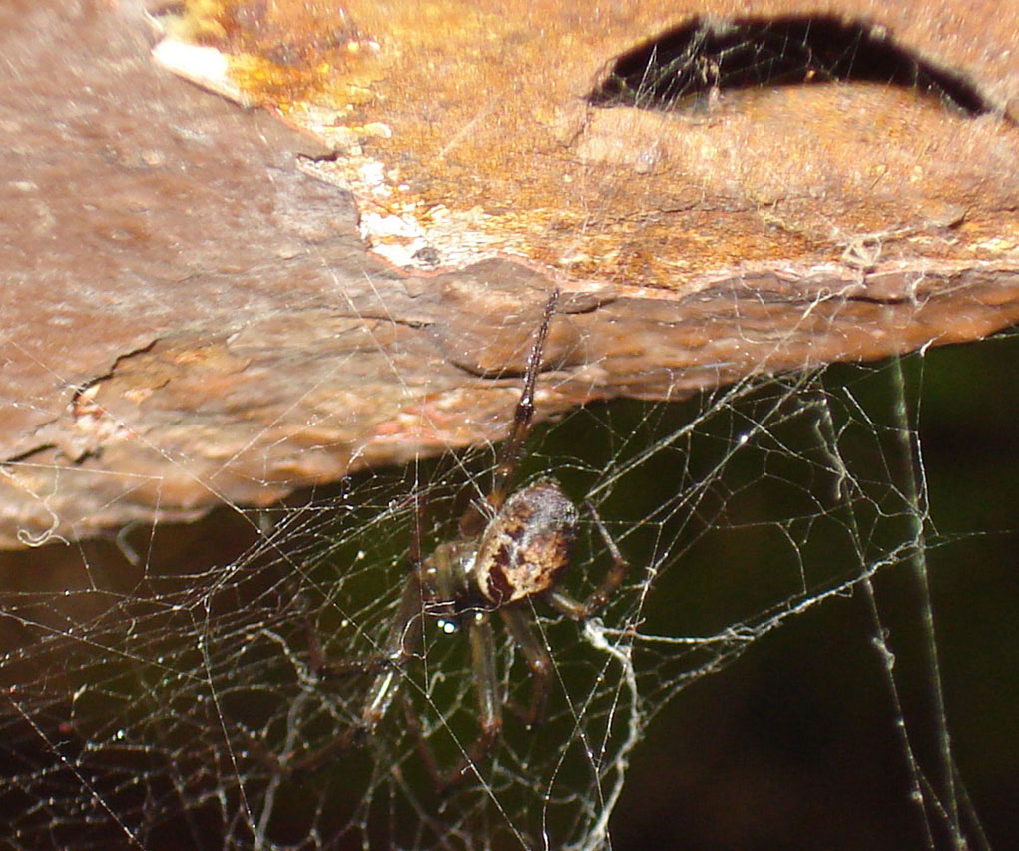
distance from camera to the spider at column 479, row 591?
0.039 m.
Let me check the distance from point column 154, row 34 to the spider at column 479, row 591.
0.024 m.
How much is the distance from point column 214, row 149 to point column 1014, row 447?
0.032 m.
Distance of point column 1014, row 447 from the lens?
0.040 m.
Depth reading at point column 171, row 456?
0.031 m.
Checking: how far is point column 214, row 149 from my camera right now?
0.023 m.
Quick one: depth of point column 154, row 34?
0.020 m.
